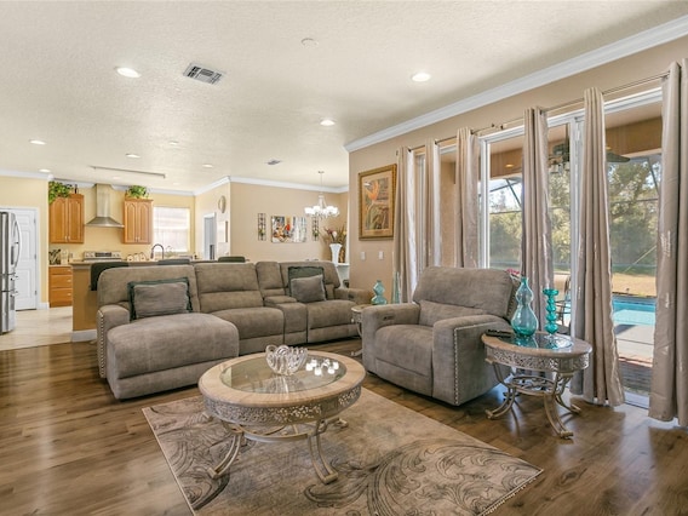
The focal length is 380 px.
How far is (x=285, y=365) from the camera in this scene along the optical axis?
2255 mm

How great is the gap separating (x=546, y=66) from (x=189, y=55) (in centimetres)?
299

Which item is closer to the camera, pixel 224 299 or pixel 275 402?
pixel 275 402

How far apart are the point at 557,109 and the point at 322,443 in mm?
3272

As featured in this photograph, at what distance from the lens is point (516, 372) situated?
3.39m

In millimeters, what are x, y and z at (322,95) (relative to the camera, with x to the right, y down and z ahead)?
(-215, -1654, 3891)

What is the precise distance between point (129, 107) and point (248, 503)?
416cm

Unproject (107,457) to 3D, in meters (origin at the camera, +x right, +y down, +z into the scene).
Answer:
(-1.36, 1.14, 2.21)

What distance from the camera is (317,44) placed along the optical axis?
9.52ft

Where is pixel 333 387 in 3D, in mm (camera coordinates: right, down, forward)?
(-53, 672, 1996)

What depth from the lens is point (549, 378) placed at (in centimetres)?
325

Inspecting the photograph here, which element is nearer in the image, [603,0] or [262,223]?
[603,0]

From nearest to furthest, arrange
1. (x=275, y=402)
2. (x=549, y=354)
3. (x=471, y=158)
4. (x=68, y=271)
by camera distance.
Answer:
(x=275, y=402) < (x=549, y=354) < (x=471, y=158) < (x=68, y=271)

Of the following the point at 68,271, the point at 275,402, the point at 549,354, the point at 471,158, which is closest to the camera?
the point at 275,402

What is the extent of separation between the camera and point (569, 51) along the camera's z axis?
3035 millimetres

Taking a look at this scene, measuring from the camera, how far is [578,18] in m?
2.60

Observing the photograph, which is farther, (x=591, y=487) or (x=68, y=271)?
(x=68, y=271)

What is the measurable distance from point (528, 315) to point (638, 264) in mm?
1153

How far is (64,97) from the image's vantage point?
3.92 metres

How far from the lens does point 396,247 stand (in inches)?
191

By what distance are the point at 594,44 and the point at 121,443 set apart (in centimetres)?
434

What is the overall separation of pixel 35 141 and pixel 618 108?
277 inches

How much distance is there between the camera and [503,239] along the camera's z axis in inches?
156
